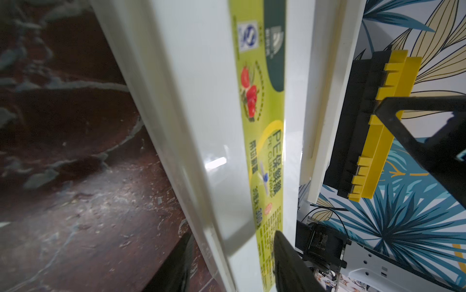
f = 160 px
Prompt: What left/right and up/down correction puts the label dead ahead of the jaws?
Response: Roughly 0.8 centimeters to the right and 9.9 centimeters up.

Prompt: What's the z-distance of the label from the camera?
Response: Depth: 5.4 centimeters.

